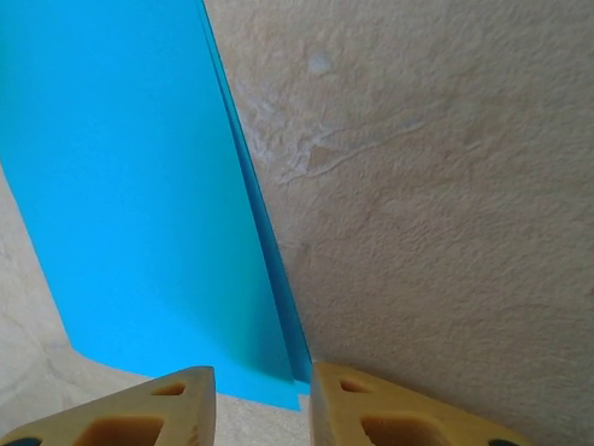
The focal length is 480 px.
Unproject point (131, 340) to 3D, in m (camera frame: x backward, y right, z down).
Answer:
(-0.139, -0.050, 0.035)

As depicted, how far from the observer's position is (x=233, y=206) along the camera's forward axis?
9.2 centimetres

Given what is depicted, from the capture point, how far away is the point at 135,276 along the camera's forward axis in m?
0.123

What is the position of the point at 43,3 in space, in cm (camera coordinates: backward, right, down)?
(-10.0, -5.6, -4.9)

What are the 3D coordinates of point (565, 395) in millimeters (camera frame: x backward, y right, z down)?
(-70, 38, 24)

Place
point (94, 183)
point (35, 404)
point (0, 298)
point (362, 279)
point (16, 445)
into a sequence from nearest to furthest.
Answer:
1. point (16, 445)
2. point (362, 279)
3. point (94, 183)
4. point (0, 298)
5. point (35, 404)

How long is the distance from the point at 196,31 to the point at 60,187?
0.071m

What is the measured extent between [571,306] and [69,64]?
0.349 ft

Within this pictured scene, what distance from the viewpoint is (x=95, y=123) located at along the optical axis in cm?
10.6

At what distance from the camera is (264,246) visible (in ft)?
0.300

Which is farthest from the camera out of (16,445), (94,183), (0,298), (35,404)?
(35,404)

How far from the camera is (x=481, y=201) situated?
0.213 feet

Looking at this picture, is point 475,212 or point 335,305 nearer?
point 475,212

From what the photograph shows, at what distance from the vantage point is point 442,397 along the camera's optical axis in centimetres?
8.2

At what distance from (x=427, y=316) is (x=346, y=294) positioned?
1.4 centimetres

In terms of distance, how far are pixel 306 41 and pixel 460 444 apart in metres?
0.060

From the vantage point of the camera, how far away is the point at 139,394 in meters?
0.076

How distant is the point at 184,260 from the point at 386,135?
59 mm

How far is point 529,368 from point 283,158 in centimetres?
4.9

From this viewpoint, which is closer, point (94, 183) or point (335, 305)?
point (335, 305)

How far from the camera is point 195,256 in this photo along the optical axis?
0.105m

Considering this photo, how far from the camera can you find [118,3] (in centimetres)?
8.7
